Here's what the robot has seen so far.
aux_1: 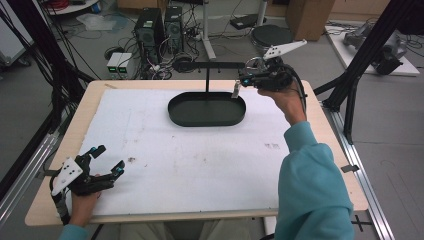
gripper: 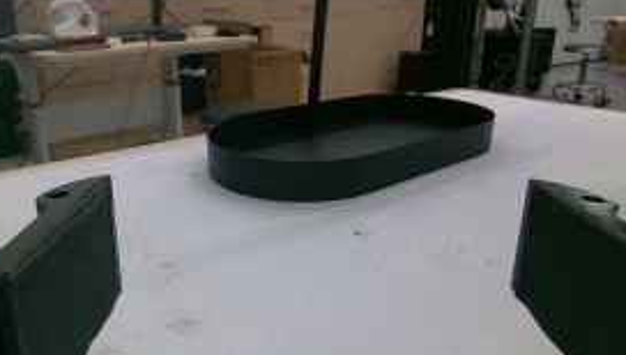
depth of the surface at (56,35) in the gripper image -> 4.7 feet
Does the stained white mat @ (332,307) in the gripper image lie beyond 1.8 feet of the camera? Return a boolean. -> false
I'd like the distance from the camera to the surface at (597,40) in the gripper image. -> 12.2 feet
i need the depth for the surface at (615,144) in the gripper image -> 1.9 feet
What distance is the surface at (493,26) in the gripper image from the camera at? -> 9.6 feet
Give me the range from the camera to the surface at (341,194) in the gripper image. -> 1.3 feet
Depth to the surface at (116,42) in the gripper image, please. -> 4.8 feet
